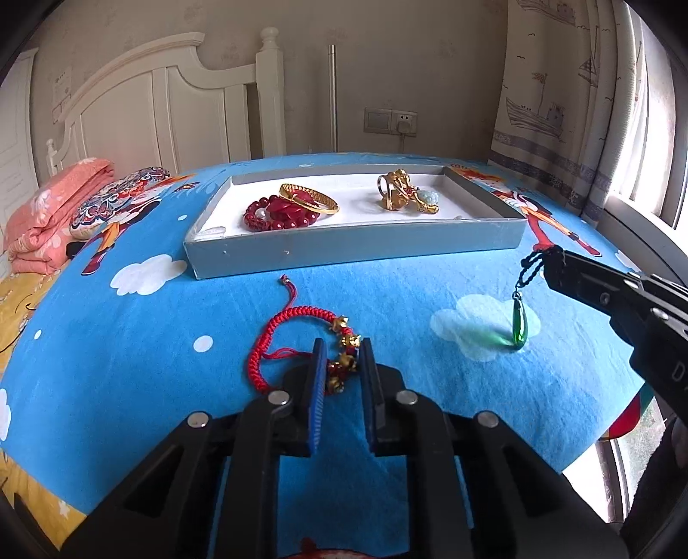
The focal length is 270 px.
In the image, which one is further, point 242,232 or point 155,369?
point 242,232

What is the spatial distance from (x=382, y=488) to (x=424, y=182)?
35.1 centimetres

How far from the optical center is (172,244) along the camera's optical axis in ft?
0.74

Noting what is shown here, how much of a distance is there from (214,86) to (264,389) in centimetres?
95.7

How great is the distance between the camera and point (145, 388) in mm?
107

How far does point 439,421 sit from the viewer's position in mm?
64

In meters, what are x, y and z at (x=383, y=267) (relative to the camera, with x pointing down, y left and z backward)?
(-0.012, -0.030, -0.194)

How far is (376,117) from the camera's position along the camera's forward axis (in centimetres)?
74.3

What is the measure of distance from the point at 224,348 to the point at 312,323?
0.05 m

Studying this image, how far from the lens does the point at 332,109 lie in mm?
667

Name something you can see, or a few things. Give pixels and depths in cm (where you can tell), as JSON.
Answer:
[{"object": "curtain", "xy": [572, 95]}, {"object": "gold bangle", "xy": [325, 202]}, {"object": "patterned pillow", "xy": [116, 198]}, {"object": "green pendant", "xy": [518, 327], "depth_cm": 13.0}, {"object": "grey tray", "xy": [353, 252], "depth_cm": 19.0}]

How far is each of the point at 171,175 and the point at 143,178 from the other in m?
0.32

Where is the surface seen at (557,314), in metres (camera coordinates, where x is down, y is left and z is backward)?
(0.024, -0.160, -0.150)

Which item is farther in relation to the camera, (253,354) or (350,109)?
(350,109)

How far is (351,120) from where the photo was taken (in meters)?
0.75

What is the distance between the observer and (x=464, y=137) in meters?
0.75

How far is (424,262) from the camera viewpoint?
198 millimetres

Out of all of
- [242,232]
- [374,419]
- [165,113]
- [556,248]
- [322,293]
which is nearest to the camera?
[374,419]
